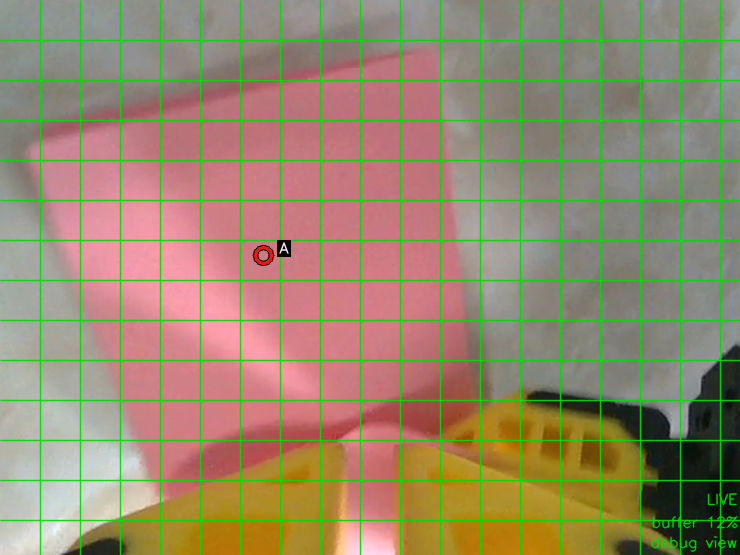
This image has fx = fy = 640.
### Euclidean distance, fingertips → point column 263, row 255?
~7.9 centimetres

